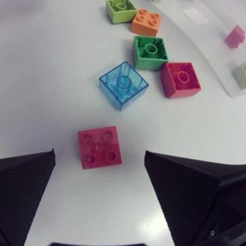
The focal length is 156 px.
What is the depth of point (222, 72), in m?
0.157
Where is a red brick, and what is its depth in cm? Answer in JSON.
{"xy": [100, 147], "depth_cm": 12.0}
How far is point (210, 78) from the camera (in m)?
0.155
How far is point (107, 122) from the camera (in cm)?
14.4
